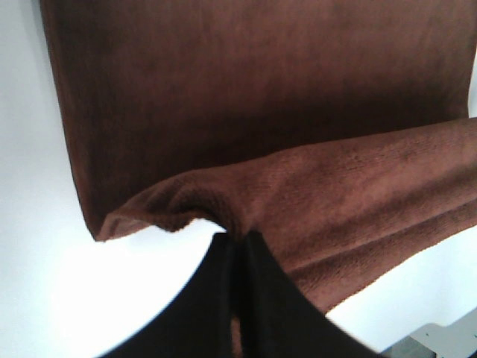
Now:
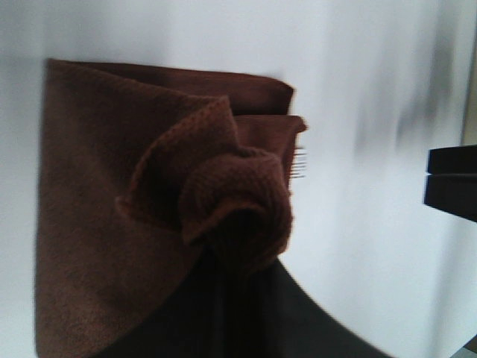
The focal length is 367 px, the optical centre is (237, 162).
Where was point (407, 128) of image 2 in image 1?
out of view
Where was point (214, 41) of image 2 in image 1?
out of view
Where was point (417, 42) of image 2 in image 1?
out of view
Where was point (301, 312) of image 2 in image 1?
on the gripper
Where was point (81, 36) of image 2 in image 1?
out of view
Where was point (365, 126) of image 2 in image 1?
out of view
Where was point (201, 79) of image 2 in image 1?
out of view
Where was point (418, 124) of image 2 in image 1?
out of view
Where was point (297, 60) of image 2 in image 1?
out of view
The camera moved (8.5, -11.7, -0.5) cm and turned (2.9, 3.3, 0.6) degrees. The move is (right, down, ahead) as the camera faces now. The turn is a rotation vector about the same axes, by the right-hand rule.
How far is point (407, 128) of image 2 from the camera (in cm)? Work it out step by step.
Match in image 1: out of view, so can't triangulate
Estimated depth: about 36.9 cm
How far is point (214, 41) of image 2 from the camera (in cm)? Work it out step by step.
Match in image 1: out of view, so can't triangulate
Estimated depth: about 23.3 cm
